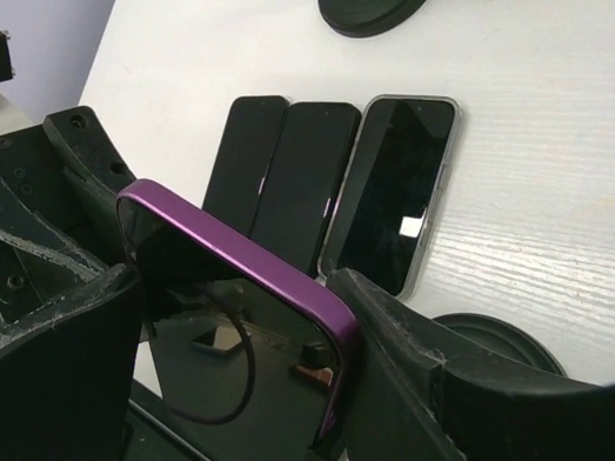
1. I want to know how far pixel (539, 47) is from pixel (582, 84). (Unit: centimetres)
I'd say 4.0 centimetres.
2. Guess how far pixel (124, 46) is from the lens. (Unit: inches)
Estimated at 25.8 inches.
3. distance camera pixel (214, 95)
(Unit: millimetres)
Roughly 527 millimetres.
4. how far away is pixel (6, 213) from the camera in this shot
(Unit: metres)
Looks like 0.175 metres.
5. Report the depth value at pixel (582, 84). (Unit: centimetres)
33.6 centimetres.
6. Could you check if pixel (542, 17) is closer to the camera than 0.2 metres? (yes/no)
No.
